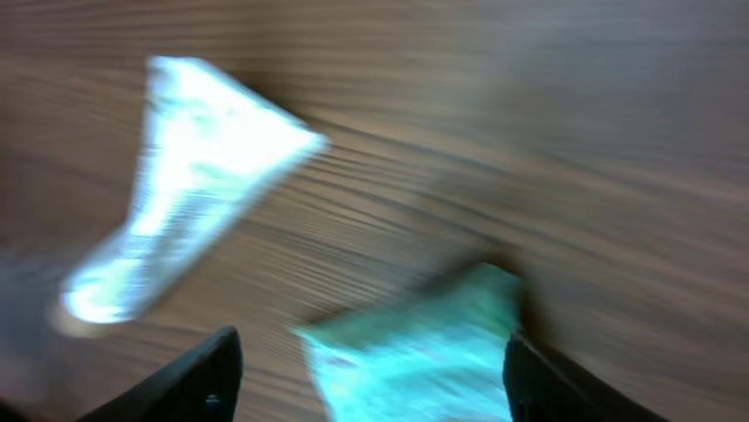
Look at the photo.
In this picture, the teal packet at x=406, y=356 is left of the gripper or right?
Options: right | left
right

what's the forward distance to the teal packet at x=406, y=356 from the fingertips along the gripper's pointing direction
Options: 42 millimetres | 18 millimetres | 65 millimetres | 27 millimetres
65 millimetres

